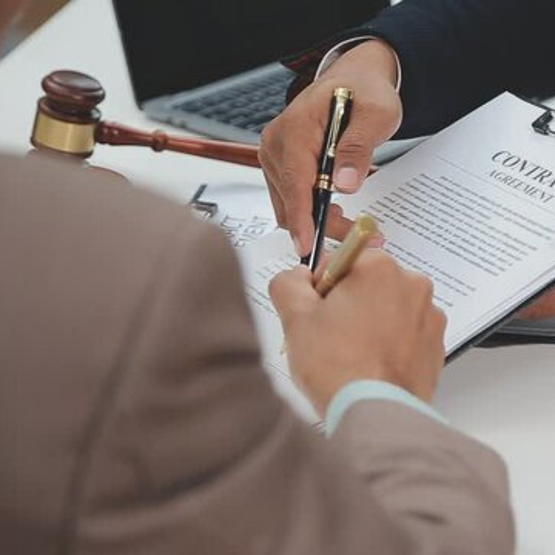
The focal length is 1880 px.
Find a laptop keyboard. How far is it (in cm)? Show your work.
Location: (244, 102)
Endpoints: (178, 108), (285, 93)
Apparent size = sqrt((285 - 178)^2 + (108 - 93)^2) = 108 px
Physical size ≈ 10.9 cm
Distance from the camera = focal length * physical size / apparent size = 1880 * 10.9 / 108 = 189.7 cm
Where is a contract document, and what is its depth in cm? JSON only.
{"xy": [497, 208], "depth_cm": 152.2}
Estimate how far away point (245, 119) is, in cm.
185.4
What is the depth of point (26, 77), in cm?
191.3
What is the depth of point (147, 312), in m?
0.991
